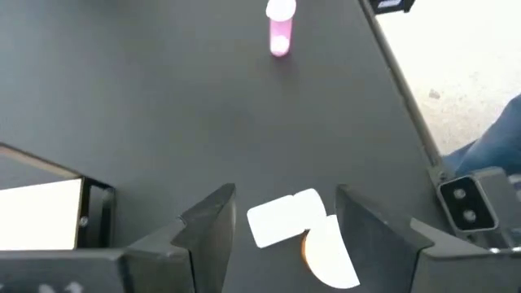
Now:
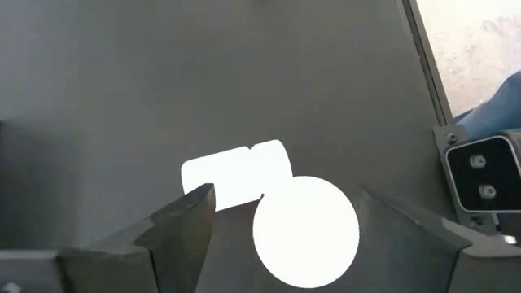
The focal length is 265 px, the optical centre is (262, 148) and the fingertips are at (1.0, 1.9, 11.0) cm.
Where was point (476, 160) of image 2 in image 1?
[458, 193]
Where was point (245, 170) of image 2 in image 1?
[293, 213]
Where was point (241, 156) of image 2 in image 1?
[288, 203]
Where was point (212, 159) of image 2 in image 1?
[268, 206]
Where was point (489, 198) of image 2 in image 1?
[472, 220]
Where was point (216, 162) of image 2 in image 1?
[271, 208]
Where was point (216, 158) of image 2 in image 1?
[271, 205]
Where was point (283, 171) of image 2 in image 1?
[319, 212]
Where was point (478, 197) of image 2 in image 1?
[465, 219]
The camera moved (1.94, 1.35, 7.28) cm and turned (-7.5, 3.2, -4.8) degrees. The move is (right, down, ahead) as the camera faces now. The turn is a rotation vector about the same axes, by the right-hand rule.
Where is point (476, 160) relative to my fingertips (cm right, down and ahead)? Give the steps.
In image 1: (458, 193)
Lens distortion: small
With the camera's turn undone = (458, 193) rotated by (7.5, -3.2, 4.8) degrees = (430, 172)
Shift in x = 430 - 476 = -46 px
Pixels from centre = 430 - 262 = 168 px
Depth = (focal length · move right - pixels from centre · move ahead) / shift = (265 · 1.94 - 168 · 7.28) / (-46) = (514.1 - 1223.04) / (-46) = -708.94 / (-46) = 15.4 cm
Right of the camera = (x - centre x) · depth / focal length = (476 - 262) · 15.4 / 265 = 12.4 cm
Down from the camera = (y - centre y) · depth / focal length = (160 - 148) · 15.4 / 265 = 0.7 cm
Offset = (right, down, depth) - fingertips = (12.4, 0.7, 15.4) - (1.0, 1.9, 11.0) = (11.4, -1.2, 4.4) cm
If I closed now, would that point be between the fingertips? no
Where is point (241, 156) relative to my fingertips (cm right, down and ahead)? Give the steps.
In image 1: (288, 203)
Lens distortion: small
With the camera's turn undone = (288, 203) rotated by (7.5, -3.2, 4.8) degrees = (270, 169)
Shift in x = 270 - 241 = 29 px
Pixels from centre = 270 - 262 = 8 px
Depth = (focal length · move right - pixels from centre · move ahead) / shift = (265 · 1.94 - 8 · 7.28) / 29 = (514.1 - 58.24) / 29 = 455.86 / 29 = 15.7 cm
Right of the camera = (x - centre x) · depth / focal length = (241 - 262) · 15.7 / 265 = -1.2 cm
Down from the camera = (y - centre y) · depth / focal length = (156 - 148) · 15.7 / 265 = 0.5 cm
Offset = (right, down, depth) - fingertips = (-1.2, 0.5, 15.7) - (1.0, 1.9, 11.0) = (-2.2, -1.4, 4.7) cm
If I closed now, would that point be between the fingertips? no
